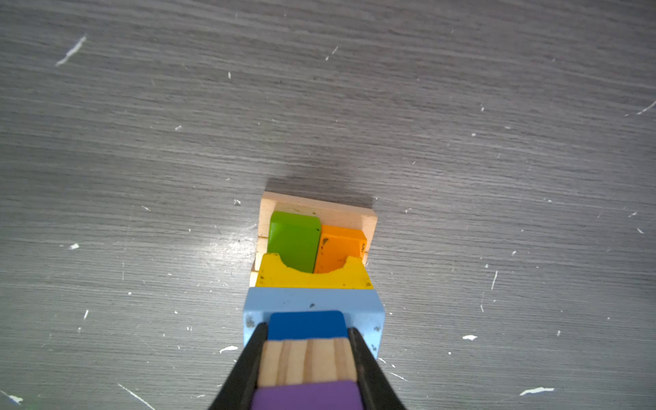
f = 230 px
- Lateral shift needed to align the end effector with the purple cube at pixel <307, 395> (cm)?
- left: 0.1 cm
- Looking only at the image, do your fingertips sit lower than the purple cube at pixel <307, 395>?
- nope
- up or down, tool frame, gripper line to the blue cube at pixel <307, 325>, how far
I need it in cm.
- up: 1.4 cm
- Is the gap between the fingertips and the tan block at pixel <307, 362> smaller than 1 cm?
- nope
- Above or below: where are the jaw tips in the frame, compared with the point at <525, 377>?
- above
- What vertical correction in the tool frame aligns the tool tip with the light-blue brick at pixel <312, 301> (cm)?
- up: 1.0 cm
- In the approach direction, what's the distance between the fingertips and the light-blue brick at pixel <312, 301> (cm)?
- around 0.9 cm
